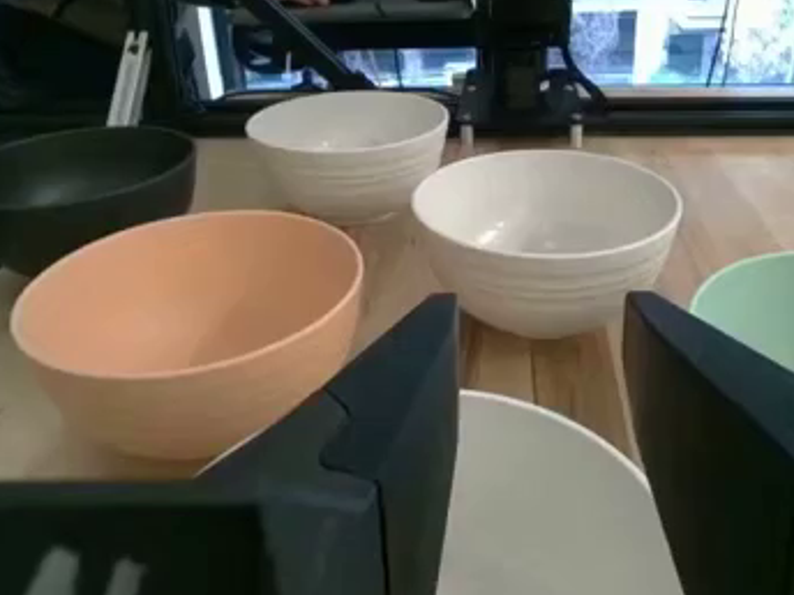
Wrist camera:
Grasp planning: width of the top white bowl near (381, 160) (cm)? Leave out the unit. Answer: 12.5
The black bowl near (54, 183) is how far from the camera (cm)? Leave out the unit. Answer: 52.5
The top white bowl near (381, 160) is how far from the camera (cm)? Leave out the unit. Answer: 51.3
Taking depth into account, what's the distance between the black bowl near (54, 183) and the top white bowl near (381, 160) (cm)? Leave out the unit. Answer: 23.4
